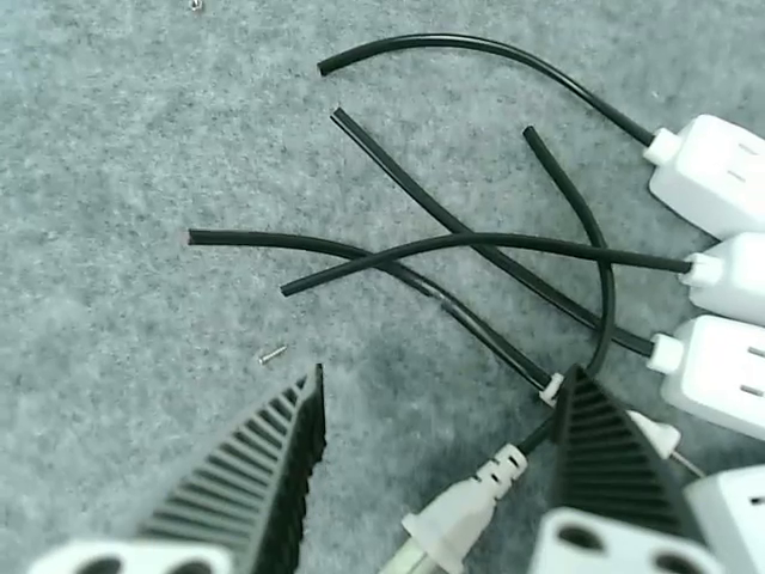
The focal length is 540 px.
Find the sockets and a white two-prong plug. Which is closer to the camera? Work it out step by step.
Sockets: at (717, 175), depth ≈ 15.3 cm
White two-prong plug: at (460, 519), depth ≈ 12.3 cm
Comparison: 12.3 < 15.3
Answer: white two-prong plug
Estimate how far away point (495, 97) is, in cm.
16.5
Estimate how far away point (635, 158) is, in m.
0.168
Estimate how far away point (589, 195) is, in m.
0.164
